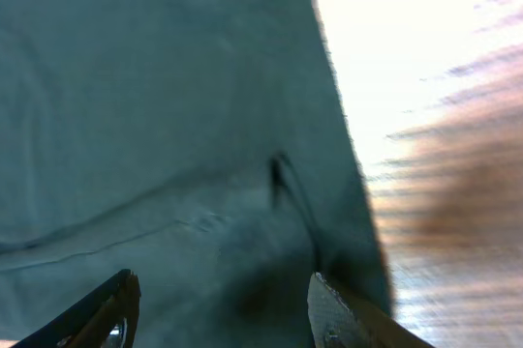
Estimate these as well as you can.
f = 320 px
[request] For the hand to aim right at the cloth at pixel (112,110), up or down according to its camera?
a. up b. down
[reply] a
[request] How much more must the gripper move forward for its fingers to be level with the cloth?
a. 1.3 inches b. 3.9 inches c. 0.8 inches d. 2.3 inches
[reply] b
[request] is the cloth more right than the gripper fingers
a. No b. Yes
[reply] a
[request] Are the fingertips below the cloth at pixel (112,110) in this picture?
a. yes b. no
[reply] a
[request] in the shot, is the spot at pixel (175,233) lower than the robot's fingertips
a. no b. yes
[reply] a
